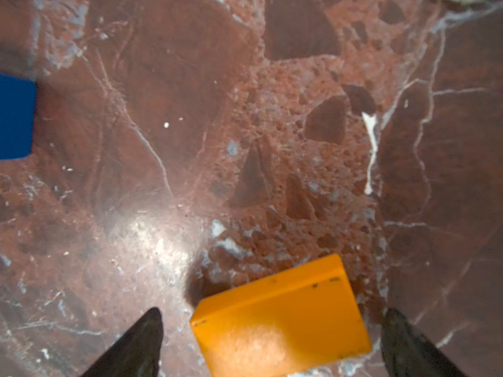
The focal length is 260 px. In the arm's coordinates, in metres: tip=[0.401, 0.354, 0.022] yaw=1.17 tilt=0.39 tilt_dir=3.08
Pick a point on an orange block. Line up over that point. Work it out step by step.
Orange block: at (282, 325)
Where the gripper would land: (266, 320)
Gap right in the picture: about 0.007 m
Gap up in the picture: about 0.002 m
Picture right, in the arm's axes = (cos(yaw), sin(yaw)) = (cos(1.17), sin(1.17)) = (0.390, 0.921)
Picture up, in the arm's axes = (-sin(yaw), cos(yaw)) = (-0.921, 0.390)
Move = gap right * picture right + gap up * picture up = 0.007 * (0.390, 0.921) + 0.002 * (-0.921, 0.390) = (0.001, 0.007) m
Goal = tip + move = (0.401, 0.354) + (0.001, 0.007) = (0.402, 0.361) m
Length of the move = sqrt(0.001^2 + 0.007^2) = 0.007 m
Lined up before the move (within 0.02 m)? 0.007 < 0.02, so yes
